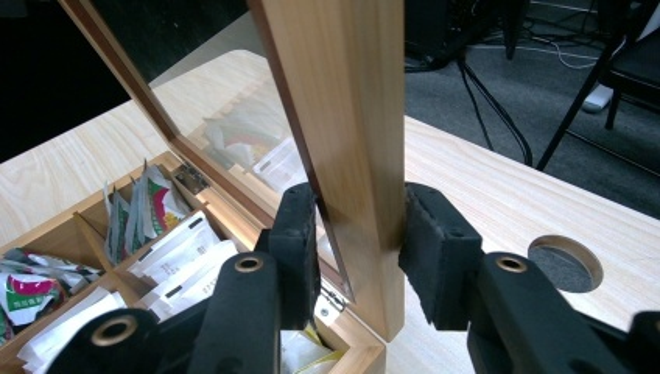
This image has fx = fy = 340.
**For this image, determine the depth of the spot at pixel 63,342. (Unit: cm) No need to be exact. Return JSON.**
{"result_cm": 19}

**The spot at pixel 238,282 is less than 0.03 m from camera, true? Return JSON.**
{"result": false}

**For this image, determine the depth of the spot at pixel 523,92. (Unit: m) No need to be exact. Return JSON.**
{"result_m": 1.45}

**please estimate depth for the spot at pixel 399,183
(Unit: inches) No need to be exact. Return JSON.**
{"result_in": 3}

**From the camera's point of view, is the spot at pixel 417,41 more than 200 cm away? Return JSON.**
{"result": false}

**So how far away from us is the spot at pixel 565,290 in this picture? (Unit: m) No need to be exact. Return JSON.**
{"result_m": 0.25}

